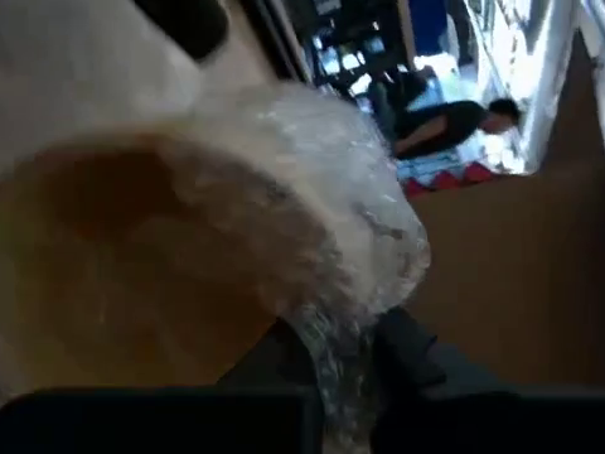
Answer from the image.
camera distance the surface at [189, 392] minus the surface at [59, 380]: -3.5 inches
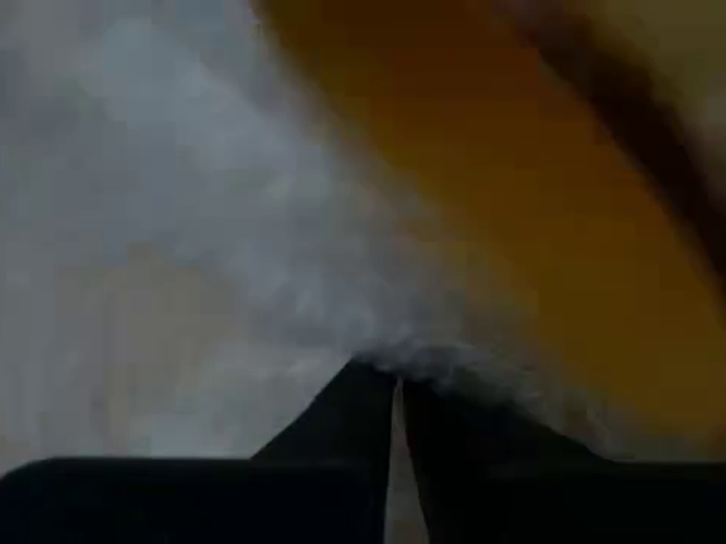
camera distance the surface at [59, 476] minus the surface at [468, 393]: -1.8 inches
